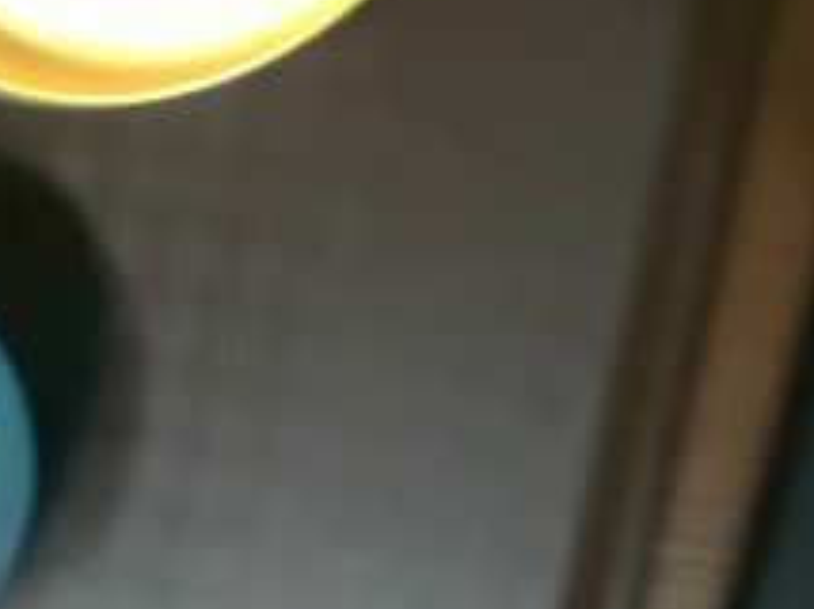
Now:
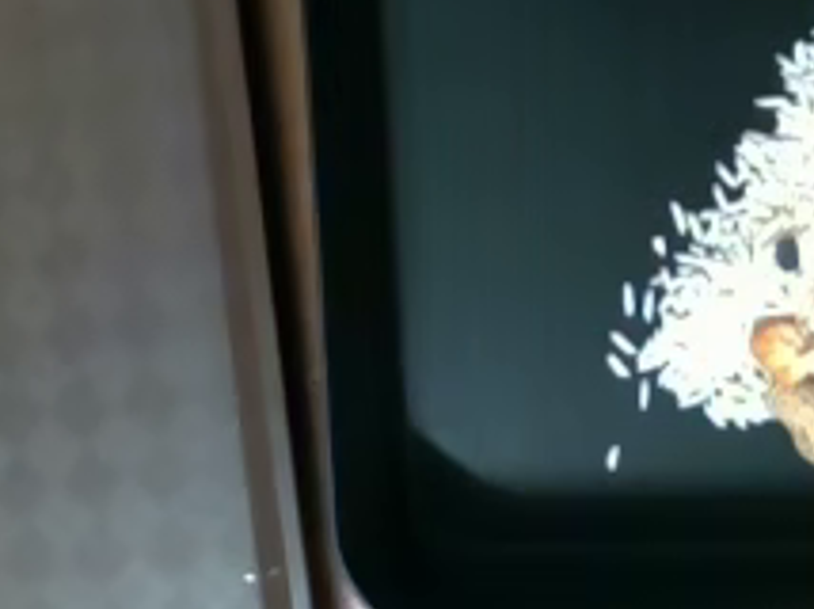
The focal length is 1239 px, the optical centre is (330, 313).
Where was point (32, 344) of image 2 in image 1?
[376, 420]
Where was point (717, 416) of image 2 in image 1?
out of view
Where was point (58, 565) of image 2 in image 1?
out of view
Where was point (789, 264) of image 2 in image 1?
out of view
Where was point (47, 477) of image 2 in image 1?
[345, 555]
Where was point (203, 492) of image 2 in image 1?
out of view
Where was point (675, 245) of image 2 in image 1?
out of view
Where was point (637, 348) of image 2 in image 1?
out of view
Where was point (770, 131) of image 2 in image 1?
out of view
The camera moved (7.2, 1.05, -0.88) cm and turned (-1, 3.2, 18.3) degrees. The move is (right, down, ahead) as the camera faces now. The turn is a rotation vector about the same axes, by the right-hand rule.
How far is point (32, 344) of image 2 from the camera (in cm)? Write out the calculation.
Match in image 1: (376, 420)
Lens distortion: small
Without the rotation = (376, 420) rotated by (1, -3.2, -18.3) degrees = (336, 390)
Disparity in x = 336 - 32 = 304 px
Pixels from centre = 336 - 330 = 6 px
Depth = (focal length * move right - pixels from centre * move ahead) / disparity = (1239 * 7.2 - 6 * (-0.88)) / 304 = (8920.8 - (-5.28)) / 304 = 8926.08 / 304 = 29.4 cm
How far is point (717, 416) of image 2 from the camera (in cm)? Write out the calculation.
Match in image 1: out of view, so can't triangulate
Depth ≈ 26.4 cm
